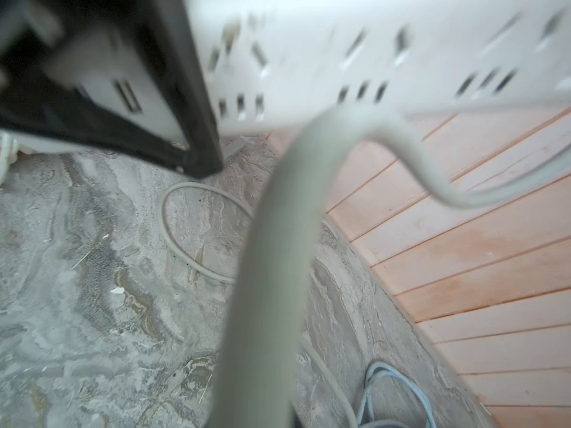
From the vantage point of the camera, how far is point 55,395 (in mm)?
181

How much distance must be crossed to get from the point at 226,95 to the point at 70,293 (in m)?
0.27

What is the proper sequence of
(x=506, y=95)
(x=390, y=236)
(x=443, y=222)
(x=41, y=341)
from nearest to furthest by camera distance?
1. (x=506, y=95)
2. (x=41, y=341)
3. (x=443, y=222)
4. (x=390, y=236)

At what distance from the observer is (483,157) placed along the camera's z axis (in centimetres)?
39.3

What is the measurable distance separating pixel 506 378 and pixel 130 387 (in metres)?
0.61

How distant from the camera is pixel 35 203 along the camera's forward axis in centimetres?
22.9

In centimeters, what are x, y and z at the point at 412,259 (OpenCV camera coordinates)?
(23.9, 8.2, 49.9)

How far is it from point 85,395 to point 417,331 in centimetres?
53.1

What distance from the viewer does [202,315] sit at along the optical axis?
0.925 ft

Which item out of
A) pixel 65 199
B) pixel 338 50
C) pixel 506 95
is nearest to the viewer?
pixel 338 50

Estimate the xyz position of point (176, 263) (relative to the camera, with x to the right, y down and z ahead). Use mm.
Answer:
(-142, 59, 292)

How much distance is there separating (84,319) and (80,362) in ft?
0.12

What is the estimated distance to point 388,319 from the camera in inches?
18.47

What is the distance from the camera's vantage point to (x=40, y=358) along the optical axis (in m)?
0.18

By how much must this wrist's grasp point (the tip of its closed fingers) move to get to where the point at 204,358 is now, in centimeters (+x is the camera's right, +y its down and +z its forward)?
(-8.0, 10.3, 16.7)

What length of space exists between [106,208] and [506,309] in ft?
2.06

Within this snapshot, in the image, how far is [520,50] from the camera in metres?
0.08

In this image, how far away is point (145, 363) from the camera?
228 mm

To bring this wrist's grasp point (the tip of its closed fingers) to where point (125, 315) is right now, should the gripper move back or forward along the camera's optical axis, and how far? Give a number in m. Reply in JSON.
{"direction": "forward", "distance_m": 0.141}

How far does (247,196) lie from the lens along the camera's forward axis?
16.32 inches

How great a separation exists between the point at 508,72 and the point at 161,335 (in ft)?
1.01

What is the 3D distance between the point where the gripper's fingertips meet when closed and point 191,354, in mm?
210

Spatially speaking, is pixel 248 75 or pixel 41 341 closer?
pixel 248 75

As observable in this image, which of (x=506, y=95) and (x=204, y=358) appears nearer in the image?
(x=506, y=95)

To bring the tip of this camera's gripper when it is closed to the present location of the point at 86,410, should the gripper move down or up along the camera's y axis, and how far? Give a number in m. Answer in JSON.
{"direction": "down", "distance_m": 0.112}

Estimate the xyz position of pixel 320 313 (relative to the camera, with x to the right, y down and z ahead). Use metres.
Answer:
(0.051, 0.145, 0.385)

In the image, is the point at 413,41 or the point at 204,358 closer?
the point at 413,41
